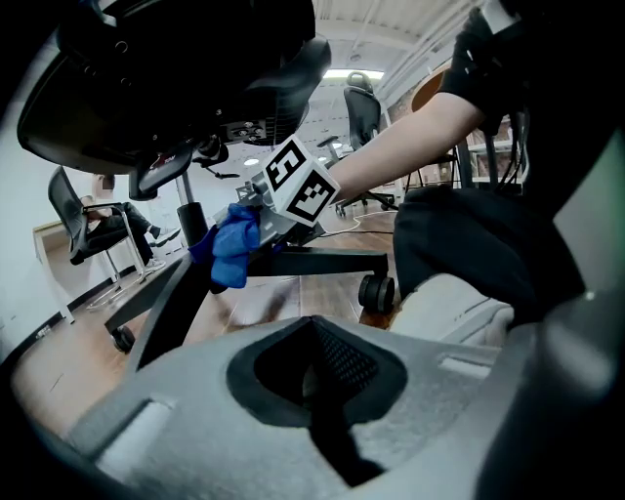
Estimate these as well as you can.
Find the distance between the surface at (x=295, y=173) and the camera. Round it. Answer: Around 6 inches.
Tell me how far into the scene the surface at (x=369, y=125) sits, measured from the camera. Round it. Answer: That's 33 inches.
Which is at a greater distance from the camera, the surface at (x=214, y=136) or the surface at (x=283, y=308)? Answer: The surface at (x=283, y=308) is further away.
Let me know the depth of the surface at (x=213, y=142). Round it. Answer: Depth: 6 inches.
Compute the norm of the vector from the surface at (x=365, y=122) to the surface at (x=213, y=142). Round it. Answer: 43 inches or so.
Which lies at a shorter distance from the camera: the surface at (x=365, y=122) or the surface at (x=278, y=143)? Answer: The surface at (x=278, y=143) is nearer.
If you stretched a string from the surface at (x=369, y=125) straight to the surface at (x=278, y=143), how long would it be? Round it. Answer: Straight line: 37 inches.
